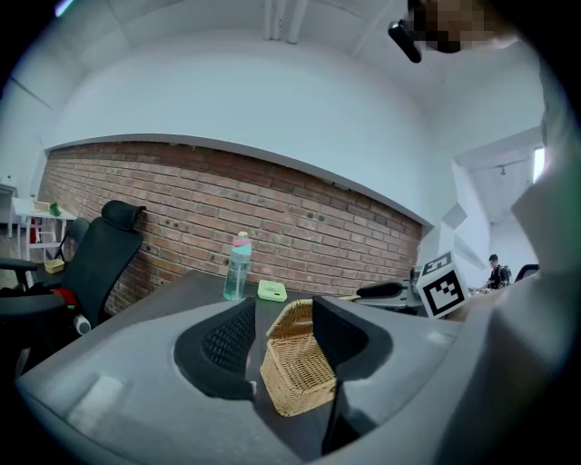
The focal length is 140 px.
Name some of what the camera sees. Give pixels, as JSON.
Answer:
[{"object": "box", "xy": [295, 369]}]

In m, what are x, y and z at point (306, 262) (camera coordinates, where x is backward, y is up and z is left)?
(-0.782, -0.186, -0.098)

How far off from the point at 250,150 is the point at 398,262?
4.303ft

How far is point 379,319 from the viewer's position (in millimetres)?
64

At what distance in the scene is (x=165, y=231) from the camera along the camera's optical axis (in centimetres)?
62.4

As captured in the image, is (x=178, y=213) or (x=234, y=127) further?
(x=178, y=213)

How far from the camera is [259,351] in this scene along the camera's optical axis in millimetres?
277

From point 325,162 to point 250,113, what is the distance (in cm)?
49.2

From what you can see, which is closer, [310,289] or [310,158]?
[310,158]

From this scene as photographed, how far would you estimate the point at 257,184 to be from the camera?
0.73 m

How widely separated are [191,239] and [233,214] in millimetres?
278

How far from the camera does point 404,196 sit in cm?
78.5

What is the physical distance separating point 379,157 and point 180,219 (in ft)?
4.21

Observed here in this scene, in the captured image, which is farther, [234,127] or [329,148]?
[329,148]

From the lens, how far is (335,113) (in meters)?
0.69

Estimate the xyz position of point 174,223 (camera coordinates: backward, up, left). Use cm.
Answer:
(-63.7, 4.1, 64.5)

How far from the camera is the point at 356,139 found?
0.71m

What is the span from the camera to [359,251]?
33.62 inches
